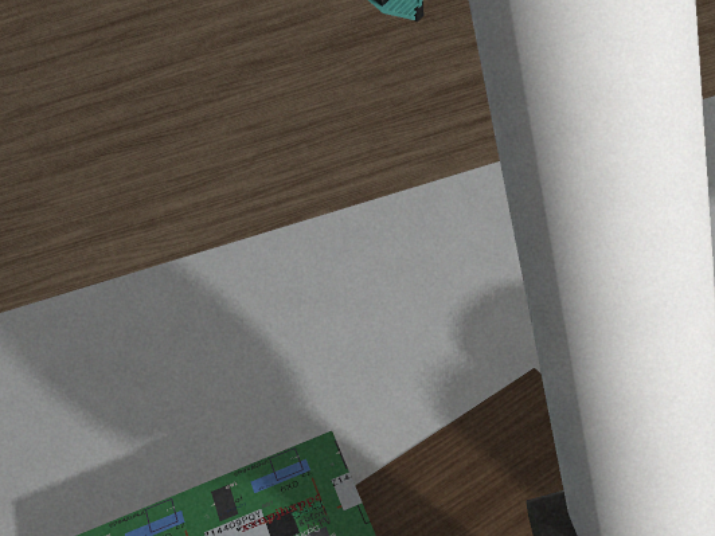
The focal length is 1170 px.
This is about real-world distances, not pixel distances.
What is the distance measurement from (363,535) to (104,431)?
0.23 m

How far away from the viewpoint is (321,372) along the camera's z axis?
0.77 meters

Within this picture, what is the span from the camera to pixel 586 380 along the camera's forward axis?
1.140ft

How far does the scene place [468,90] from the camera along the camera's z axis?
2.46 metres

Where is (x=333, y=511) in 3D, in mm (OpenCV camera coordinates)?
(-13, 136, 652)

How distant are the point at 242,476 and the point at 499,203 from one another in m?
0.29

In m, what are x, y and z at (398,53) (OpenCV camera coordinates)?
(0.092, -0.482, 2.623)

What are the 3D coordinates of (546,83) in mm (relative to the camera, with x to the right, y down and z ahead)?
(46, -45, 286)

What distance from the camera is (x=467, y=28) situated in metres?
2.63

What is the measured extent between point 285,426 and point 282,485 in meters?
0.08

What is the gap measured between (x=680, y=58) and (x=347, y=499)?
41.9 cm

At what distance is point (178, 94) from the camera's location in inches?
106.31

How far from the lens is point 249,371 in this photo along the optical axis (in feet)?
2.58

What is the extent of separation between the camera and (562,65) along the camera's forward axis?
28.0 cm

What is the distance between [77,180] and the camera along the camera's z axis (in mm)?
2539

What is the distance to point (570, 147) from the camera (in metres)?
0.29

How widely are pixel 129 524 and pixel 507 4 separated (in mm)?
482
